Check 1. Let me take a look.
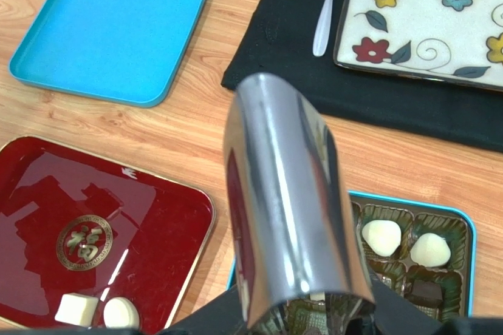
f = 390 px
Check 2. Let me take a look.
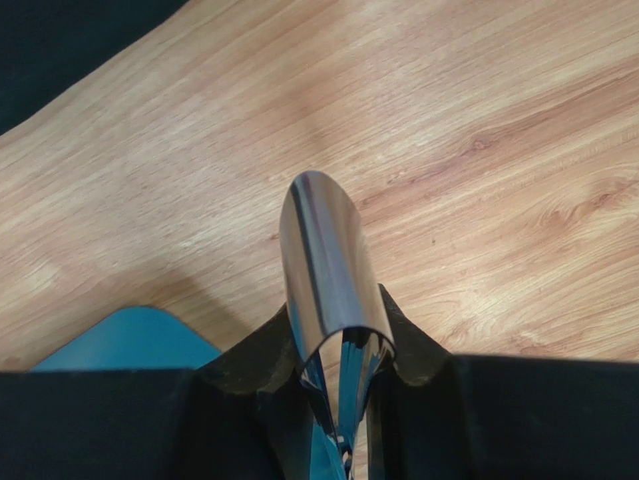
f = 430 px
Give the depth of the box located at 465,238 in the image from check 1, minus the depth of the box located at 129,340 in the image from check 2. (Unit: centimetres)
11.1 cm
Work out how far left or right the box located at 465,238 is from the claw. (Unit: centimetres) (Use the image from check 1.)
right: 12.2 cm
